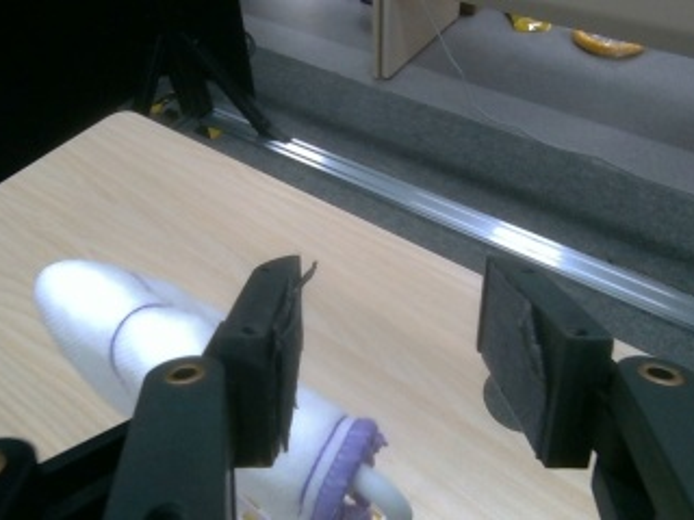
Seen from the camera, the point at (515, 89) lies at a depth of 1.61 m.
Seen from the camera, of the point at (558, 254) and the point at (384, 137) the further one is the point at (384, 137).
Measured in 3D, the distance from the point at (263, 137) to the point at (558, 254) is 0.93 m.
Looking through the camera, the point at (543, 484) is about 0.30 m away.
For the point at (309, 447) versus the point at (263, 137), the deeper object is the point at (263, 137).
